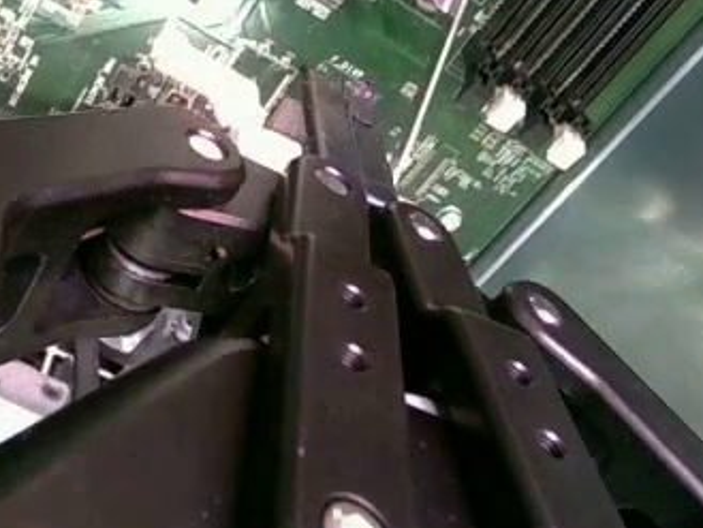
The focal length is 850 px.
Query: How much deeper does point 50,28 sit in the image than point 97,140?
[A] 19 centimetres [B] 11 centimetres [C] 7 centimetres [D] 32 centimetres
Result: [B]
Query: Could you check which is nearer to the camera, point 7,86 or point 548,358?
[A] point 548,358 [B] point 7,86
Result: [A]
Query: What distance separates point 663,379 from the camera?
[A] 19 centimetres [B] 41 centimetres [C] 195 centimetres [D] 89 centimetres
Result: [A]
